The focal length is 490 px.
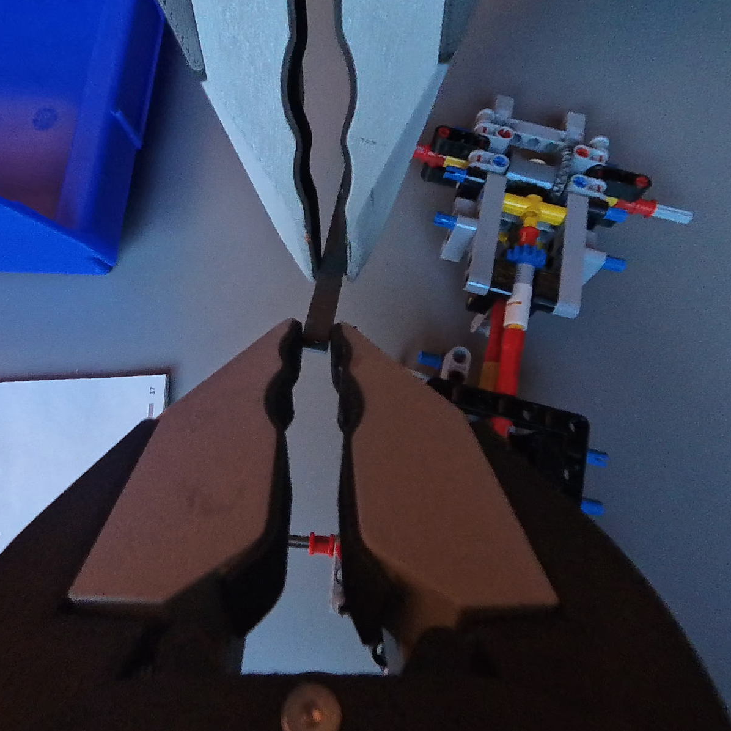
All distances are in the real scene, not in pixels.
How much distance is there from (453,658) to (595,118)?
26.7cm

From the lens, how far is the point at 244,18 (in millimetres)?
118

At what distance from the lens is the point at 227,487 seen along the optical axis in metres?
0.08

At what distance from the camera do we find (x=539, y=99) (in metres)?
0.26

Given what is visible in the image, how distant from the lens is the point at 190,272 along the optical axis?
0.781ft

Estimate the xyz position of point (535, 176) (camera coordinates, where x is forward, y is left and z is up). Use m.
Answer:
(0.207, -0.066, 0.075)

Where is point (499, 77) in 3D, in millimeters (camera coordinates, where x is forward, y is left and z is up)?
(262, -65, 146)

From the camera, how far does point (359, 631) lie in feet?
0.51

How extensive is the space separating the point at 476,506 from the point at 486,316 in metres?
0.14

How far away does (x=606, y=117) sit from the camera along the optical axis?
0.835 ft

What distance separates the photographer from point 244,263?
23.9 centimetres

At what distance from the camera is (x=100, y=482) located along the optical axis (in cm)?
7.7

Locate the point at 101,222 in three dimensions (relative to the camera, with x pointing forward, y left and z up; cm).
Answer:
(20.0, 11.4, 6.1)

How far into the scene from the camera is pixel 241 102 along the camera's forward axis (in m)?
0.13

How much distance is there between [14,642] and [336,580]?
0.383 feet
